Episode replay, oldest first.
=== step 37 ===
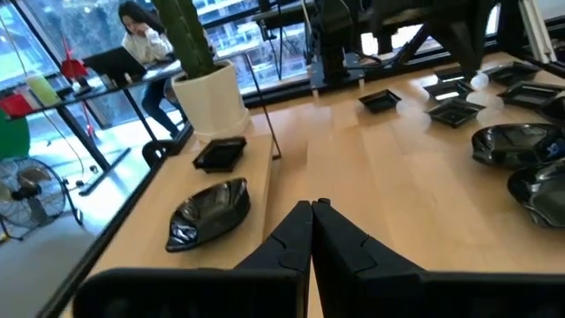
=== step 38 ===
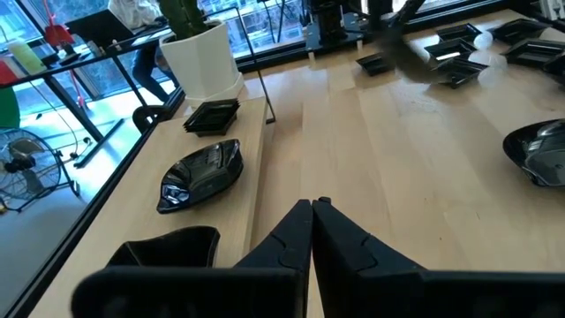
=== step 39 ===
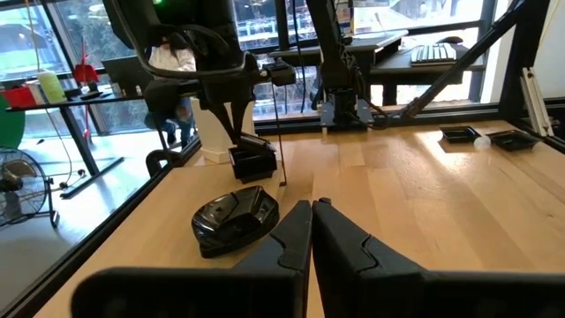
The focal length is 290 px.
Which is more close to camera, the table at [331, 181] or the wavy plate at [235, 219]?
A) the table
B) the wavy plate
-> B) the wavy plate
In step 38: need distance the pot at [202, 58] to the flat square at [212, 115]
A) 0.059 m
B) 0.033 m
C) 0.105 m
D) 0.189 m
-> D) 0.189 m
